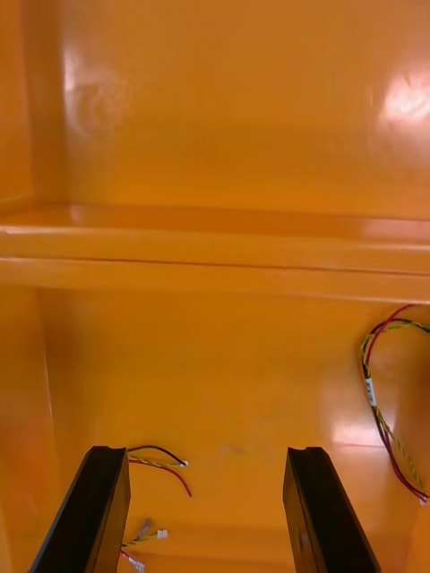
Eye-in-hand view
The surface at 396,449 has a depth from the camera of twenty-seven centimetres.
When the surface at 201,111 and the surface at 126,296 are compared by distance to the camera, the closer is the surface at 201,111.
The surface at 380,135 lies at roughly twenty-one centimetres from the camera.
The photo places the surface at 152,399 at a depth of twenty-six centimetres.
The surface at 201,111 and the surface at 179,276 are ten centimetres apart.
